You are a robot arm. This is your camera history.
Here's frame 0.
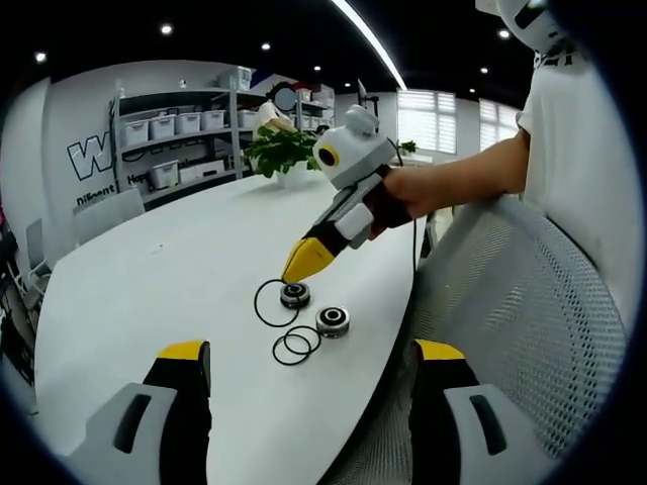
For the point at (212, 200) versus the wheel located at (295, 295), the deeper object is the point at (212, 200).
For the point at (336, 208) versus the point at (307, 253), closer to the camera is the point at (307, 253).
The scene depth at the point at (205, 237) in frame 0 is 507 mm.
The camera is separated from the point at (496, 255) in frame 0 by 178 mm.
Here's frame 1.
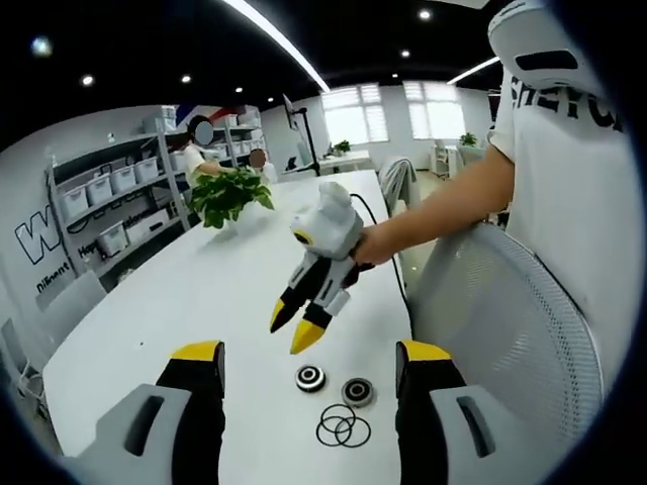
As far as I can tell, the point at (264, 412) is 224 mm from the camera.
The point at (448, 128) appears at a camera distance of 4407 mm.
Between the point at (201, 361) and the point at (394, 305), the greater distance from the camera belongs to the point at (394, 305).
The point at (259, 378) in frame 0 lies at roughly 188 mm from the camera.
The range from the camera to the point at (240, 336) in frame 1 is 368 mm.
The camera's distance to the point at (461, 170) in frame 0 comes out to 214 mm.
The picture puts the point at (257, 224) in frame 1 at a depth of 968 mm.
